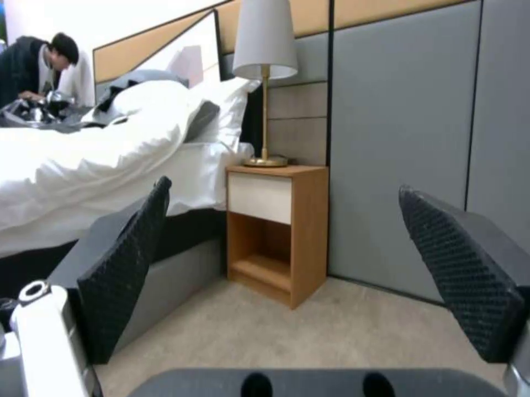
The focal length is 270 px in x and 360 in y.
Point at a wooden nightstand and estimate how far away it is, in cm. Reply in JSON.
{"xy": [276, 205], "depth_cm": 107.8}
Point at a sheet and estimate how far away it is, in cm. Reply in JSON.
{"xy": [196, 169], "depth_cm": 109.4}
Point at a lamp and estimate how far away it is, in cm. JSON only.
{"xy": [265, 53], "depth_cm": 111.3}
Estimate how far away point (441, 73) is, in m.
1.021
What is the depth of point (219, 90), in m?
1.379
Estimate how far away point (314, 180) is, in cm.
114.2
